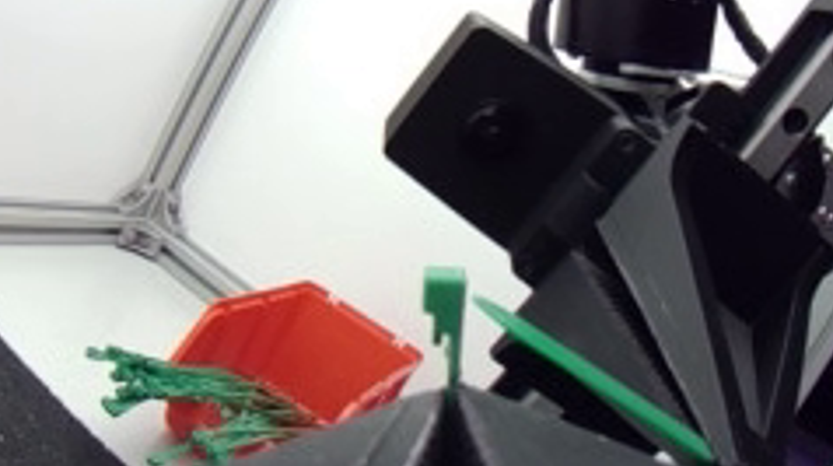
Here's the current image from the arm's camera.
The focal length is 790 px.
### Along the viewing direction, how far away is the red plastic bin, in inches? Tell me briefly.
About 30.1 in.

